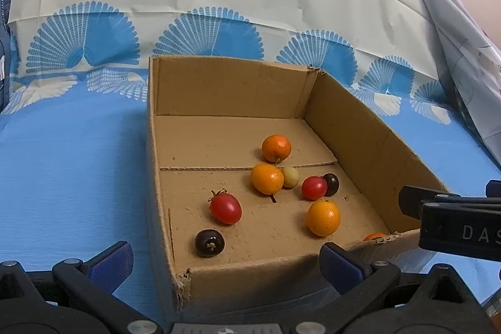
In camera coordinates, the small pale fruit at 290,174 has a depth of 35.5 cm.
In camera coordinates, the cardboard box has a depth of 46.4 cm.
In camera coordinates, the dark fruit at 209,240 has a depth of 25.9 cm.
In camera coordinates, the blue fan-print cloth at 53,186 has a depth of 33.7 cm.
